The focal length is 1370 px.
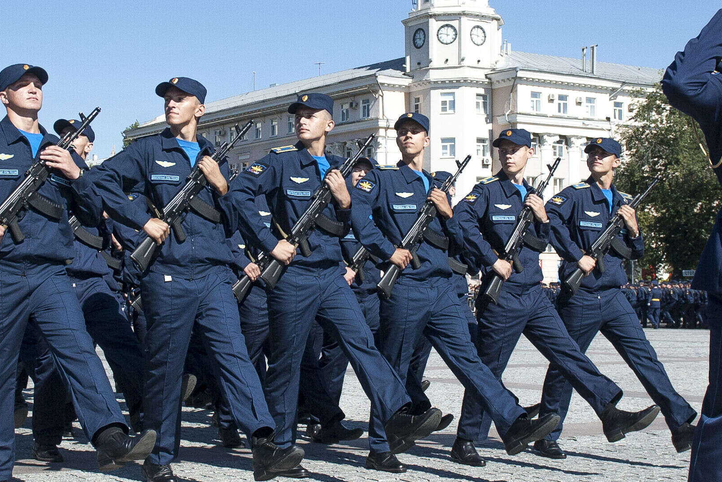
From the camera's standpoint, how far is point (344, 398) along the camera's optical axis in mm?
13885

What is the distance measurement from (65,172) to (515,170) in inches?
148

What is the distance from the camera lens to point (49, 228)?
7.57m

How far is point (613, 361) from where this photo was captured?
19.5m

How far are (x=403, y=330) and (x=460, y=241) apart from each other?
870mm

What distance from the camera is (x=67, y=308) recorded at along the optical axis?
744 centimetres

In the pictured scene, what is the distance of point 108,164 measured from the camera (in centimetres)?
803

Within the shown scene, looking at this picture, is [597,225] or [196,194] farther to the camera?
[597,225]

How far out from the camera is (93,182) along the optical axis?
8.00 m

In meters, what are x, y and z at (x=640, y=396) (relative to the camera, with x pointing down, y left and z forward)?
(1.58, -2.83, 14.16)

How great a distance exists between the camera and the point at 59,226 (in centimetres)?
761

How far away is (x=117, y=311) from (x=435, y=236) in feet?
7.35

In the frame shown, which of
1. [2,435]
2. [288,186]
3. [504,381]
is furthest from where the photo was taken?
[504,381]

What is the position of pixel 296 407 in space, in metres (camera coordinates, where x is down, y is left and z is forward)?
(1.07, 0.42, 8.85)

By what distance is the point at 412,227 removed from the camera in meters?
9.40

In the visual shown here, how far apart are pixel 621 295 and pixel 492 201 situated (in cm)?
112

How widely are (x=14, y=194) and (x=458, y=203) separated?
3580 millimetres

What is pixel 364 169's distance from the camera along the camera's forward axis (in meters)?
9.82

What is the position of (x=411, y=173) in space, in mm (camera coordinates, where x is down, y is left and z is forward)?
(-487, -363, 9950)

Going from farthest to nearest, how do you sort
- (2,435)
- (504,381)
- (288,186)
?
(504,381) > (288,186) > (2,435)

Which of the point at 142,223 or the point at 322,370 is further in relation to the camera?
the point at 322,370

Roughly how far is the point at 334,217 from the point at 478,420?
1721mm
